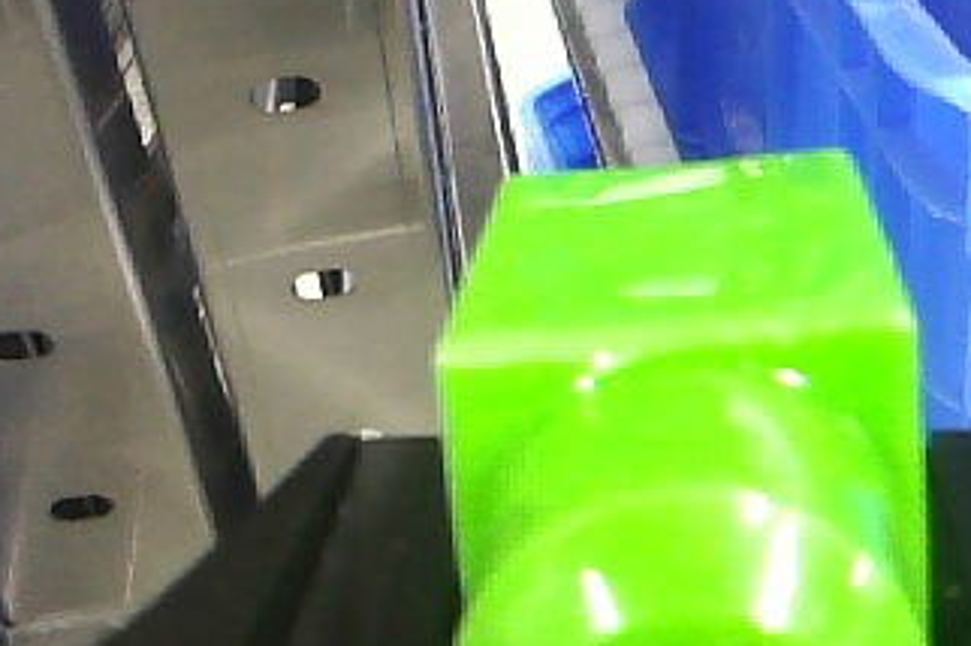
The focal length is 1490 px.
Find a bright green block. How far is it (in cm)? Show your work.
Position in the image: (676, 354)
Edges: (460, 538), (924, 521)
Size in the image = √((924 − 460)² + (538 − 521)²) = 464 px
True size ≈ 2.9 cm
Distance from the camera = focal length × true size ÷ size in the image = 1490 × 2.9 ÷ 464 = 9.3 cm
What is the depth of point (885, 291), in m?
0.097
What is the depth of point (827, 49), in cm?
33.5
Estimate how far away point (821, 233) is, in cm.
10.5
